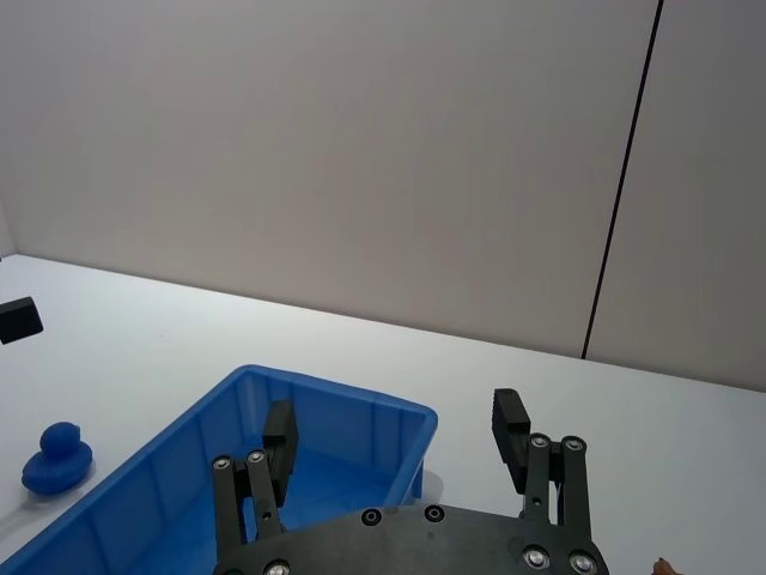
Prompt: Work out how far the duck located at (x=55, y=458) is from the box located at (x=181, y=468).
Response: 11.4 centimetres

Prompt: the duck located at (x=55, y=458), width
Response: 4.1 centimetres

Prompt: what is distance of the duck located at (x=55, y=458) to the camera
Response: 36.8 centimetres

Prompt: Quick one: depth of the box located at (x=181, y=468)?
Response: 34.2 centimetres

